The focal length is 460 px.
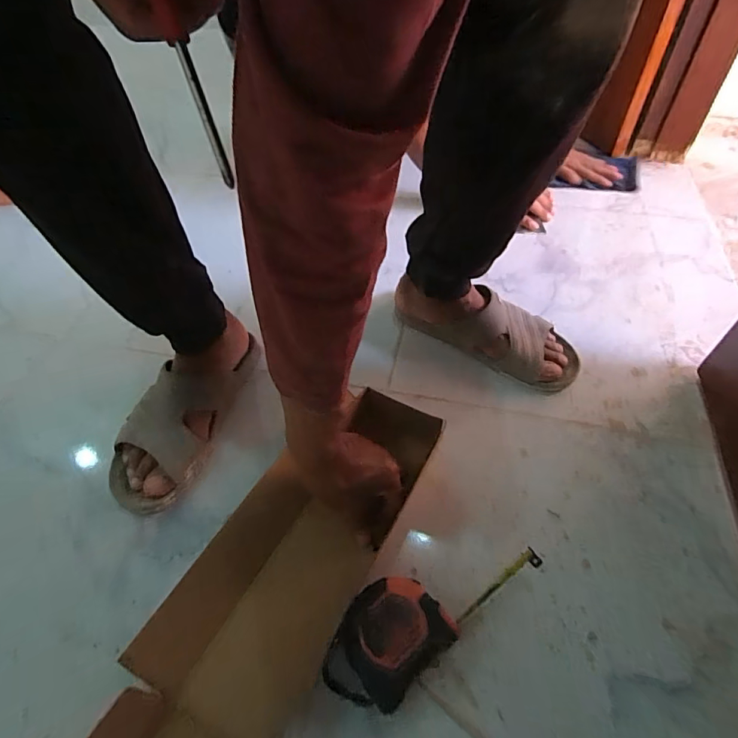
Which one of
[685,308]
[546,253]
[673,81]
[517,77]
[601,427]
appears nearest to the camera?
[517,77]

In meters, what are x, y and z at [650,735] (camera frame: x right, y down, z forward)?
(0.231, 0.302, 0.375)

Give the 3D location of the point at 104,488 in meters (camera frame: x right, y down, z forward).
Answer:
(-0.315, 0.143, 0.545)

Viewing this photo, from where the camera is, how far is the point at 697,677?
0.398 meters

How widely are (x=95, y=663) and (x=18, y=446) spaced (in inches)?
12.40

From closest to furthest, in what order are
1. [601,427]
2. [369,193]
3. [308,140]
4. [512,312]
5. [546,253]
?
[308,140] → [369,193] → [601,427] → [512,312] → [546,253]

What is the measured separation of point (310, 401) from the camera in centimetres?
36.7

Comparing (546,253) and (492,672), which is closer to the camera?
(492,672)

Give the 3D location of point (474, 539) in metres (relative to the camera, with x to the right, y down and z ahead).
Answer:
(0.113, 0.183, 0.488)

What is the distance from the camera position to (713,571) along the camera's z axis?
0.456m

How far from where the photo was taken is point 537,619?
0.435 metres

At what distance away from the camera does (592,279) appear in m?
0.752

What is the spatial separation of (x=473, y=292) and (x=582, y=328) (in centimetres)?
20.6

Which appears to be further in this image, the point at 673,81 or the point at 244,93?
the point at 673,81

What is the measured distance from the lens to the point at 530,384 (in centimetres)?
60.2

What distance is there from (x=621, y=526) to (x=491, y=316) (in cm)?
28.5

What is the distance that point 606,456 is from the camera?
1.785 ft

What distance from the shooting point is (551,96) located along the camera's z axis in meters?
0.344

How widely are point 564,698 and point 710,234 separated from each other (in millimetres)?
817

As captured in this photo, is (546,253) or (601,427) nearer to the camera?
(601,427)

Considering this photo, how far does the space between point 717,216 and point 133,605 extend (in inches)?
44.20

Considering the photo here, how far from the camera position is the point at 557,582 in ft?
1.488

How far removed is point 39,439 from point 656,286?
930mm
